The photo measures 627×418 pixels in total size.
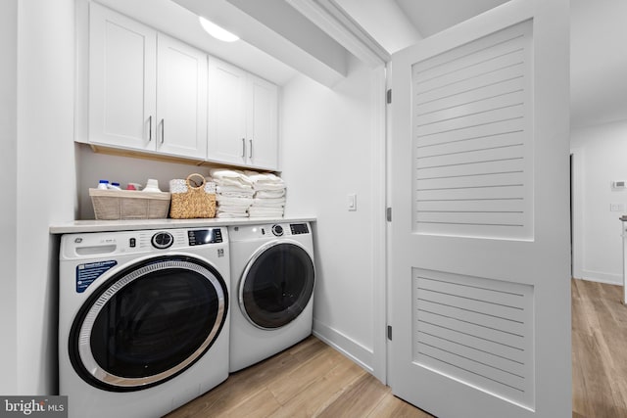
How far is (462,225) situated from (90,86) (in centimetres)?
218

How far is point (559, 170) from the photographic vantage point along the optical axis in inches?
34.8

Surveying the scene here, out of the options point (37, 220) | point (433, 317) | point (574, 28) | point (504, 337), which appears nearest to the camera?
point (37, 220)

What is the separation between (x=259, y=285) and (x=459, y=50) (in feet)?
5.45

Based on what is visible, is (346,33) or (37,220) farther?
(346,33)

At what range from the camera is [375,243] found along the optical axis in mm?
1467

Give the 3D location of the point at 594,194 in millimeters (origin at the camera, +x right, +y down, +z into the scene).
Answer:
(4167, -218, 3496)

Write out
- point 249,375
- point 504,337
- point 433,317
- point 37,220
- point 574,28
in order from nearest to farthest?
1. point 37,220
2. point 504,337
3. point 433,317
4. point 249,375
5. point 574,28

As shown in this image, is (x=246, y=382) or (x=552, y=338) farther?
(x=246, y=382)

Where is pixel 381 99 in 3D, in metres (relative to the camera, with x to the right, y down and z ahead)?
(0.41, -0.66, 1.41)

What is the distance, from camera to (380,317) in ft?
4.68

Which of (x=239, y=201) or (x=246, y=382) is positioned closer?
(x=246, y=382)

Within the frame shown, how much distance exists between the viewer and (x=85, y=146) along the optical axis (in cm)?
158

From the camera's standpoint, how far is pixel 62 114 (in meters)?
1.15

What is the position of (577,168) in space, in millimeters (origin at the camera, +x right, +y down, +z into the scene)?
(4066, -619, 3627)

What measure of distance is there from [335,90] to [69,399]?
217 centimetres

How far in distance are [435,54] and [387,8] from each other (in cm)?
50

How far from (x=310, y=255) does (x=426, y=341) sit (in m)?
0.91

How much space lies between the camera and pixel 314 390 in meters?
1.33

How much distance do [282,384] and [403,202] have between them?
4.12 ft

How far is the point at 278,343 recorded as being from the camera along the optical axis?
162cm

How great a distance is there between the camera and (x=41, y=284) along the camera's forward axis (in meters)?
0.87

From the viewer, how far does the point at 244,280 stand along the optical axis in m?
1.43
